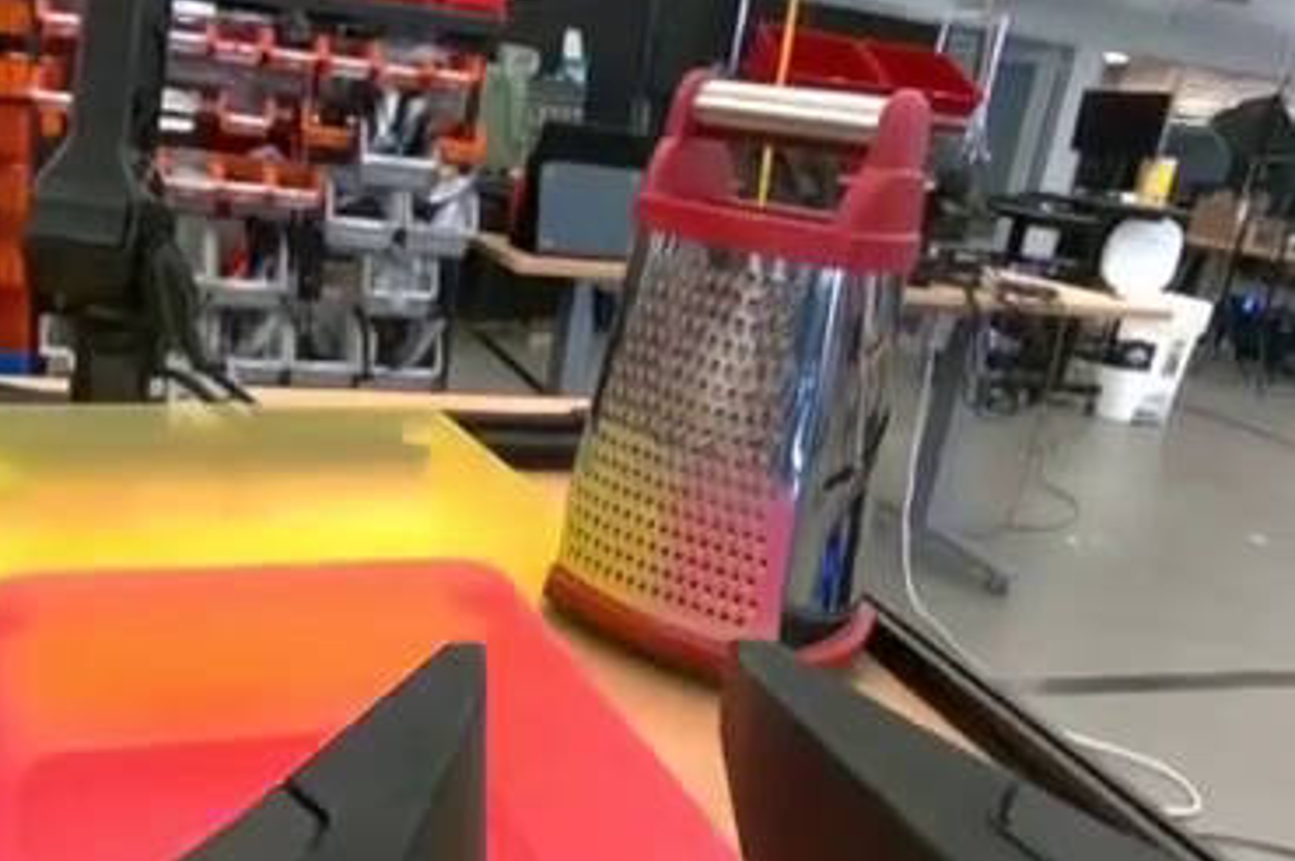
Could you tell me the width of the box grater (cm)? 12.5 centimetres.
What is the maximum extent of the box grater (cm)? 25.3 centimetres.
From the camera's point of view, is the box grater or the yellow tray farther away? The yellow tray.
